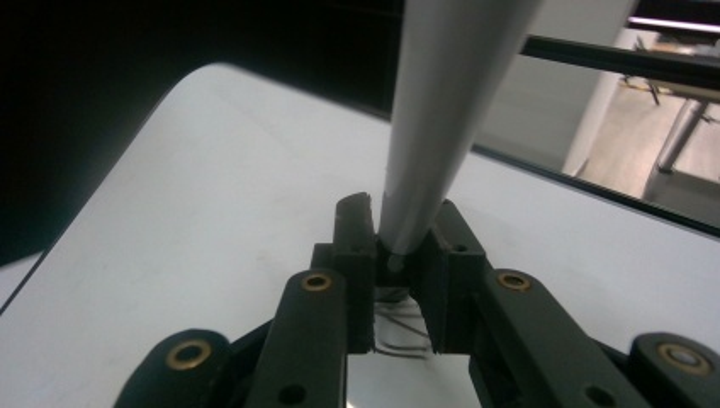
Distance of point column 223, row 106 from camera < 0.1 m? Yes or no?
=> no
Camera-to-point column 123, row 368 range in metres? Roughly is fine.
=> 0.15 m
How far does point column 350, row 206 sit from point column 155, row 158 in metres? Roughly is fine.
=> 0.15 m
Which sits further from the lens, point column 155, row 158 or point column 350, row 206?
=> point column 155, row 158
How far into the scene is point column 629, row 257, counting from the camera in metres? Roughly is fine.
=> 0.10 m
Is point column 551, row 274 further back in the scene than point column 136, row 199? Yes or no?
=> no
I'm wondering how far point column 629, row 257 is from point column 136, row 199. (in metres) Roughly is fine.
=> 0.21 m
